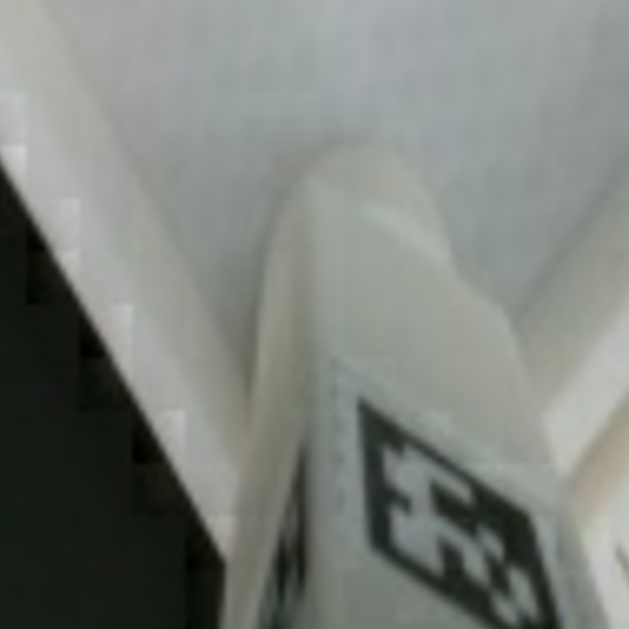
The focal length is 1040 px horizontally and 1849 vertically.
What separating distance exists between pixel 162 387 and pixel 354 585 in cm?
7.5

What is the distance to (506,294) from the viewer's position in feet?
0.589

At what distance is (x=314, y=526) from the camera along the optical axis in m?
0.088

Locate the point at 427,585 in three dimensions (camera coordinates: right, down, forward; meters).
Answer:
(0.010, 0.013, 0.089)

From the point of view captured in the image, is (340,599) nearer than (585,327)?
Yes

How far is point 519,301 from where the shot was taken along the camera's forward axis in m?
0.180

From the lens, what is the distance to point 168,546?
0.188 meters

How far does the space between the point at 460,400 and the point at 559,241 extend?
2.60 inches

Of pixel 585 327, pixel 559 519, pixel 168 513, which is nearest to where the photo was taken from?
pixel 559 519

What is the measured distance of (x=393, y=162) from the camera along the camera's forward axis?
17.3 cm

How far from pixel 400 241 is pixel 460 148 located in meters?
0.034

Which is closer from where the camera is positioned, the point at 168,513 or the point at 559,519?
the point at 559,519

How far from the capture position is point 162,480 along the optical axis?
18.6 cm

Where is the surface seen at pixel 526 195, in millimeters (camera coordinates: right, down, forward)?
(36, -11, 177)

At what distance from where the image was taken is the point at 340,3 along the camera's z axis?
17.1 centimetres

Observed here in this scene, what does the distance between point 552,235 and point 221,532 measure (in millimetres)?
64

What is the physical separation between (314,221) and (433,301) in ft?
0.055

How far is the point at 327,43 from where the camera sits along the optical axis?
0.172m

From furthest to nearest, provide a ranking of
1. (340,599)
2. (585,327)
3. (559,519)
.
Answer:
(585,327), (559,519), (340,599)

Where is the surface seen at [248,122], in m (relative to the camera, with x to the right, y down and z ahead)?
(-0.011, -0.018, 0.174)

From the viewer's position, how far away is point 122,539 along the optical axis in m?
0.188

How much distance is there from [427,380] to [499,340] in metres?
0.023
